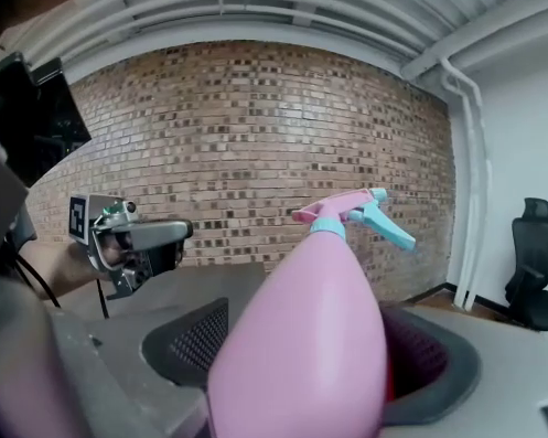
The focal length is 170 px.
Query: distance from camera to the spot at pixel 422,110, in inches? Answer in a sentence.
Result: From where the picture was taken, the spot at pixel 422,110 is about 43.2 inches away.
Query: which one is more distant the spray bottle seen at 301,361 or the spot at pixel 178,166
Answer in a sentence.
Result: Checking the spray bottle seen at 301,361 against the spot at pixel 178,166, the farther from the camera turns out to be the spot at pixel 178,166.
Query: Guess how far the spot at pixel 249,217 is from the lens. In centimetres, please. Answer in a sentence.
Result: The spot at pixel 249,217 lies at roughly 107.1 centimetres from the camera.
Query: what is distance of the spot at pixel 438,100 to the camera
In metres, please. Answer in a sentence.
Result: From the lens, the spot at pixel 438,100 is about 1.100 metres away.
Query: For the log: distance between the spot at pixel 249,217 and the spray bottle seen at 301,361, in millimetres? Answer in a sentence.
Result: Going straight from the spot at pixel 249,217 to the spray bottle seen at 301,361 covers 1047 millimetres.
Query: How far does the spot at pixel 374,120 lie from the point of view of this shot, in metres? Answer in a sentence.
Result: The distance between the lens and the spot at pixel 374,120 is 1.069 metres.
